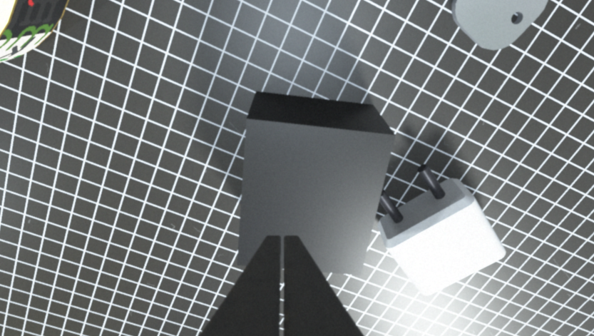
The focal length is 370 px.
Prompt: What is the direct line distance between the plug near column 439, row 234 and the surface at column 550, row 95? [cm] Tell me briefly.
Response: roughly 6.9 cm

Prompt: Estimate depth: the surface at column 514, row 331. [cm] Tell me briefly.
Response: Depth: 19.8 cm.

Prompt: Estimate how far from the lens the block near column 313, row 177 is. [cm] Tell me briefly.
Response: Close to 11.9 cm.

